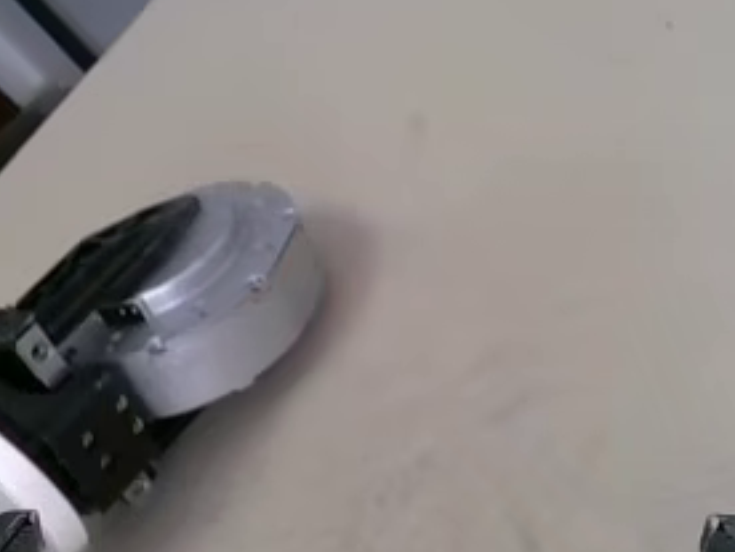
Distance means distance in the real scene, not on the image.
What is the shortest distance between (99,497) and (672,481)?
0.155 m

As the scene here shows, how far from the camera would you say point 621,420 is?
0.761ft

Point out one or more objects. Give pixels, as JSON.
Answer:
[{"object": "tabletop", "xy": [619, 158]}]

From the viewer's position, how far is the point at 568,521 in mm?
222

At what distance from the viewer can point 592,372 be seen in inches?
9.68

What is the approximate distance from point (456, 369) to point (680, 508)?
0.079m

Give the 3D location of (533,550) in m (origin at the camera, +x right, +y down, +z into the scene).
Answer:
(0.035, 0.058, 0.223)

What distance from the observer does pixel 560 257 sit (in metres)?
0.279

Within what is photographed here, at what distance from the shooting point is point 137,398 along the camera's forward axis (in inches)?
11.90

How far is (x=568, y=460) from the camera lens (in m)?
0.233

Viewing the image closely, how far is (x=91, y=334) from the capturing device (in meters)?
0.297

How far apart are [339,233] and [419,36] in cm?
9.6

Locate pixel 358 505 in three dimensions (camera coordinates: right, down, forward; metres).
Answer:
(-0.002, 0.058, 0.263)

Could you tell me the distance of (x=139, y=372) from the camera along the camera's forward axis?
300 millimetres
